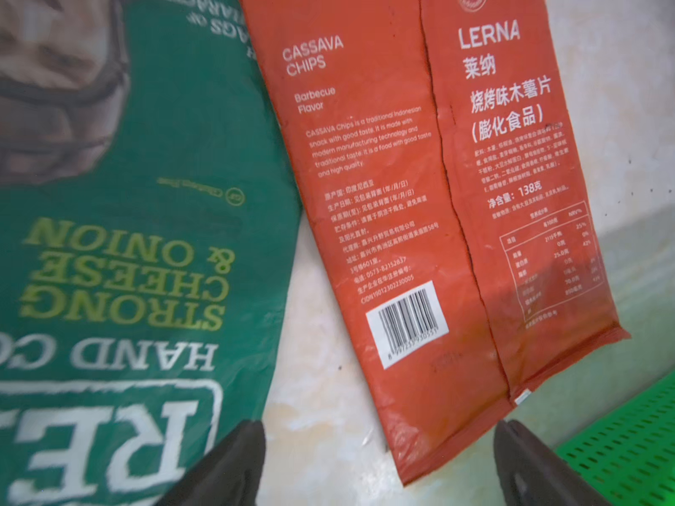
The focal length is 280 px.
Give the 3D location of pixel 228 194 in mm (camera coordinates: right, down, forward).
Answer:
(-50, -25, 142)

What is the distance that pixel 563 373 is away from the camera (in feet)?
0.60

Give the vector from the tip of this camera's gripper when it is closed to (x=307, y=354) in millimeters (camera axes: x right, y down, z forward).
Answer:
(-26, -4, 59)

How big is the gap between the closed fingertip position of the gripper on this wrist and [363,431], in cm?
7.5

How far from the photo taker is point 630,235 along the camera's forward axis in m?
0.20

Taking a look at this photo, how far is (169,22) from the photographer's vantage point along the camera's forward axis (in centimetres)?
14.0

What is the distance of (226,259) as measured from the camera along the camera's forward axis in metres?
0.14

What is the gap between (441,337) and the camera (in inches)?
6.51

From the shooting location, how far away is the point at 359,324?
0.15 m

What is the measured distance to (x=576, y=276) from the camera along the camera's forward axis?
18.1 centimetres

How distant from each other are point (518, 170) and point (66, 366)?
0.829 feet

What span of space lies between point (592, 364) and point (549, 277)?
7.6cm

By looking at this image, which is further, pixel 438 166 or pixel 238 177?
pixel 438 166

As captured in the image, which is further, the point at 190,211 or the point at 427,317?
the point at 427,317

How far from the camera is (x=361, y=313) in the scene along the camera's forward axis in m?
0.15

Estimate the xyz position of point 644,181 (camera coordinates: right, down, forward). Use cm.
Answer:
(24.3, -5.4, 19.9)

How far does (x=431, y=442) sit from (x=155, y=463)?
14.0cm

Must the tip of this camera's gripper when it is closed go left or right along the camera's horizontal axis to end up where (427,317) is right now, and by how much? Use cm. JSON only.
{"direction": "right", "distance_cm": 4.3}

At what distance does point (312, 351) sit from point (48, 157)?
13.4 centimetres

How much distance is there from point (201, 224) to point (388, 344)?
111 millimetres

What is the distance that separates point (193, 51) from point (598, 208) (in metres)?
0.27

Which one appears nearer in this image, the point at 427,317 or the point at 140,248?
the point at 140,248

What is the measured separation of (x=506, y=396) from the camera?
0.563 feet

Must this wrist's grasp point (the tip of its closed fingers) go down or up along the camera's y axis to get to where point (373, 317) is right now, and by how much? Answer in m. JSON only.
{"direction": "up", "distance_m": 0.020}

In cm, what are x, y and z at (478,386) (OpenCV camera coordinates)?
(9.0, 8.0, 16.7)
